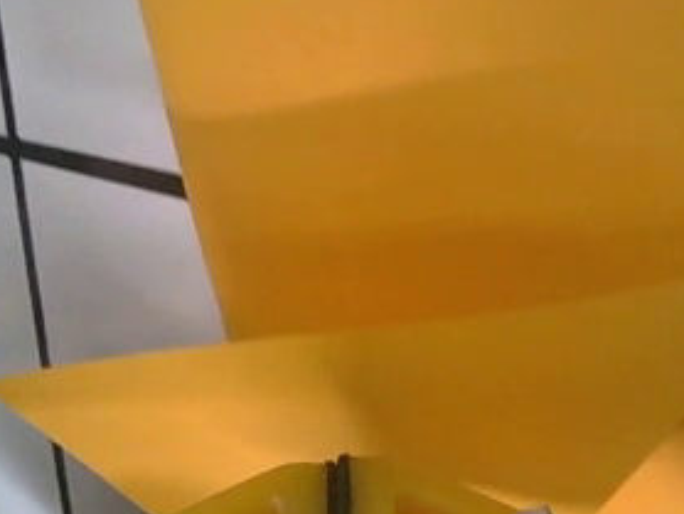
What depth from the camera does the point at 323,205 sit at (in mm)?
122

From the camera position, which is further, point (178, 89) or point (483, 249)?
point (178, 89)

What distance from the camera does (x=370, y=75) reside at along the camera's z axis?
0.361ft

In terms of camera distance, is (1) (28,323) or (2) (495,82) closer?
(2) (495,82)

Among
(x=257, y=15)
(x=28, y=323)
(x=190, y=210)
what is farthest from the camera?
(x=28, y=323)

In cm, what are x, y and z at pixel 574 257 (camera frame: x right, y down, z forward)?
(2.3, 0.0, 9.8)

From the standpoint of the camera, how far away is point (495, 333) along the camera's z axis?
0.342 feet

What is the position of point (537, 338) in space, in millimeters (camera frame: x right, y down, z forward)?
(20, 8, 102)

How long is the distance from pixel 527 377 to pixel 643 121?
0.030 metres

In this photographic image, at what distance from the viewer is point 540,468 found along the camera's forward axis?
4.24 inches

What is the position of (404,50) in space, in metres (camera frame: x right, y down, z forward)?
(0.007, -0.023, 0.106)

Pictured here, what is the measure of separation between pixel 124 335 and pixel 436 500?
96mm

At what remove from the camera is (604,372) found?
0.324 ft

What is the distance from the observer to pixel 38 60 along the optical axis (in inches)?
6.34

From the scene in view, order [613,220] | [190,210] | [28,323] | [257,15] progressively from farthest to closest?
[28,323] > [190,210] > [257,15] > [613,220]

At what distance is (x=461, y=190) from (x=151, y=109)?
5.8 cm

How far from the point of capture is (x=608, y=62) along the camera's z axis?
0.297 ft

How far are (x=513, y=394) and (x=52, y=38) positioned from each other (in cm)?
9.7

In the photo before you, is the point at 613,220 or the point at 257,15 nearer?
the point at 613,220

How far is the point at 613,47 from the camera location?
3.55 inches

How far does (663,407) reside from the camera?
9.8 cm

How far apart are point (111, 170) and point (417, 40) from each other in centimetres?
6.9
